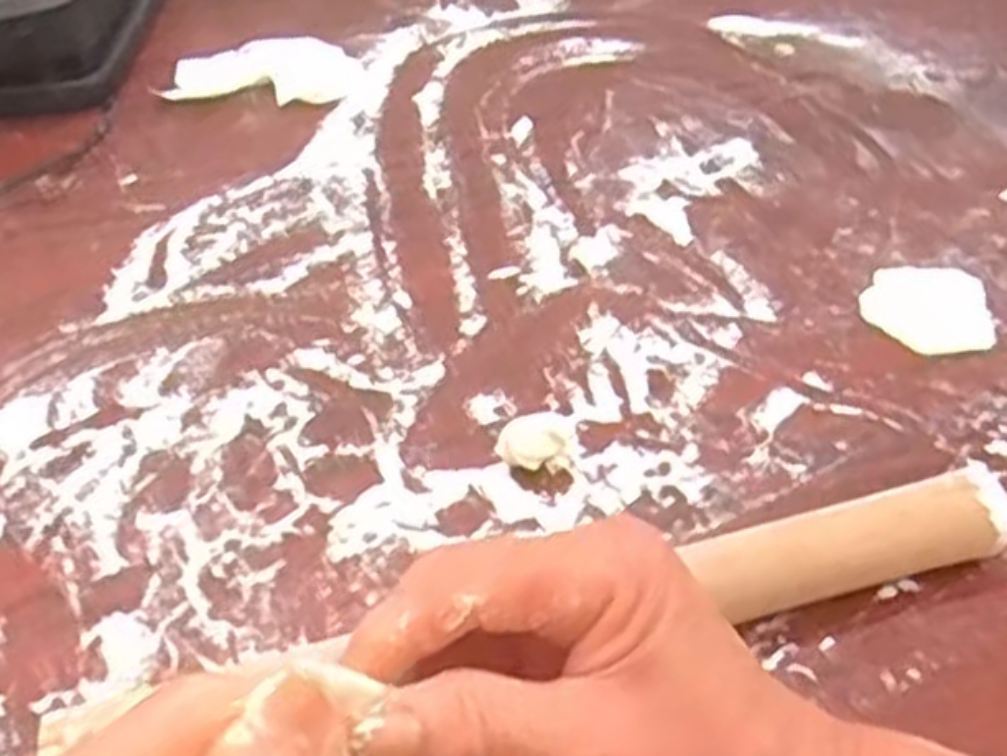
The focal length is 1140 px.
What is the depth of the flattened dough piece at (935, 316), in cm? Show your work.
Edges: (859, 312), (991, 312)
Real size ≈ 5.6 cm
Apparent size = 991 - 859 = 132 px
Depth = focal length * real size / apparent size = 1140 * 5.6 / 132 = 48.4 cm
